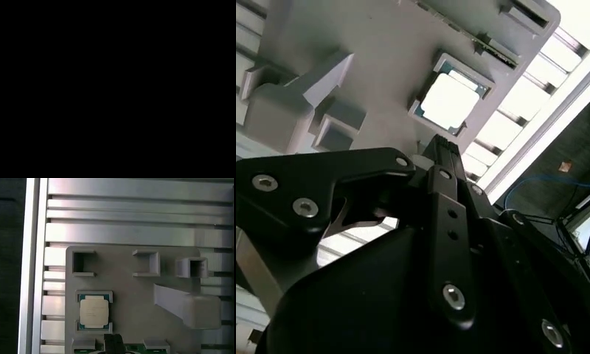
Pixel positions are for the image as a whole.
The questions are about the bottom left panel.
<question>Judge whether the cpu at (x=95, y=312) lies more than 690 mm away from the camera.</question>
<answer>no</answer>
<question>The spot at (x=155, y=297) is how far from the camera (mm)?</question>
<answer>298 mm</answer>
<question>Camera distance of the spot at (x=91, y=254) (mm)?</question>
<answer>294 mm</answer>
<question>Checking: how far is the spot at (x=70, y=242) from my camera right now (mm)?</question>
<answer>301 mm</answer>
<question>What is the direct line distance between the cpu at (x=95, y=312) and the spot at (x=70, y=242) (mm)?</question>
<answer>119 mm</answer>
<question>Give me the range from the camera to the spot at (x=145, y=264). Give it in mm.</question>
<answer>300 mm</answer>
